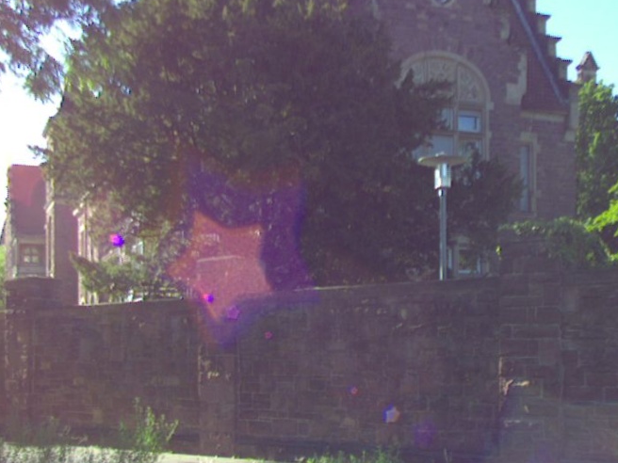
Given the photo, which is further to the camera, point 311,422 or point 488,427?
point 311,422

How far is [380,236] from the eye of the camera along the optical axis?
19174 mm

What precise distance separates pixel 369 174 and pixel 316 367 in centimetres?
580

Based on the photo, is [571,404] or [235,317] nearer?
[571,404]

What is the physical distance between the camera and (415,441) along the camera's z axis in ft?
36.9

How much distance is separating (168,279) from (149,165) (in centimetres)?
254

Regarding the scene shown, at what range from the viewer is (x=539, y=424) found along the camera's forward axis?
33.3ft

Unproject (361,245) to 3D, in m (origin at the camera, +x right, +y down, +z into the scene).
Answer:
(1.01, 0.27, 18.37)

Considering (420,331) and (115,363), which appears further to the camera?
(115,363)

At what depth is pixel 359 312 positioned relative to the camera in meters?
11.9

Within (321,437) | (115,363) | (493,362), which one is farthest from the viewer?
(115,363)

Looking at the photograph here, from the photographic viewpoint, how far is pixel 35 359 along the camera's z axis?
16.0 m

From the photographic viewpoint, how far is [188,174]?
66.4 feet

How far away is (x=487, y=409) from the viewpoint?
10685 mm

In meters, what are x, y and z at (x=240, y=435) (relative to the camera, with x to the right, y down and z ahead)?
(-0.95, 2.79, 12.99)

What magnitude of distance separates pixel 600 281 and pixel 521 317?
3.06 ft

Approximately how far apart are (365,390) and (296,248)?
337 inches

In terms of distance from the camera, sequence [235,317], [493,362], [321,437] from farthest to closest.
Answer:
1. [235,317]
2. [321,437]
3. [493,362]

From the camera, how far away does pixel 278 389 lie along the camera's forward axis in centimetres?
1266

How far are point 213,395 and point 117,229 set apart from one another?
10254 millimetres

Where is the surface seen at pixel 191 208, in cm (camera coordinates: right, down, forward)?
(-229, -43, 1852)

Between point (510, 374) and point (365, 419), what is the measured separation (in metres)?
2.11

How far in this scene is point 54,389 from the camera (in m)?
15.6
